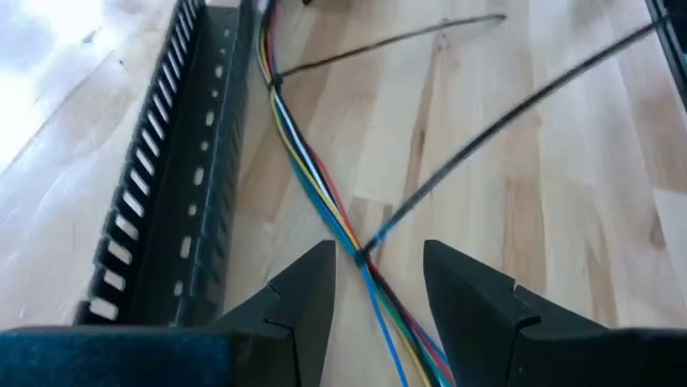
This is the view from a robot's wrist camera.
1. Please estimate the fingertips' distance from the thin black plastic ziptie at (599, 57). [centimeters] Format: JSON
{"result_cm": 37.2}
